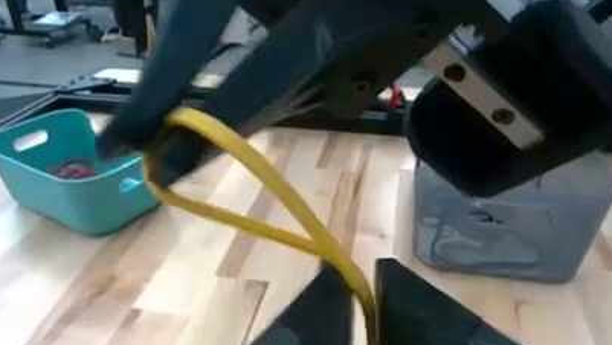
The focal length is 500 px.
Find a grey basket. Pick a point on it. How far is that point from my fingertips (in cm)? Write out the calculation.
Where the fingertips would meet: pixel (364, 279), depth ≈ 11.0 cm
Grey basket: pixel (519, 234), depth ≈ 34.6 cm
Forward = object depth - fingertip depth = 34.6 - 11.0 = 23.6 cm
Right of the fingertips ≈ 13.1 cm
Down from the fingertips ≈ 1.0 cm
Total distance = sqrt(forward^2 + right^2 + down^2) = sqrt(23.6^2 + 13.1^2 + 1.0^2) = 27.0 cm
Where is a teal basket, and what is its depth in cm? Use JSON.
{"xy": [98, 202], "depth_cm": 39.3}
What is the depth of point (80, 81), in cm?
69.4
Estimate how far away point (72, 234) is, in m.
0.415
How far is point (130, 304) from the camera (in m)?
0.344
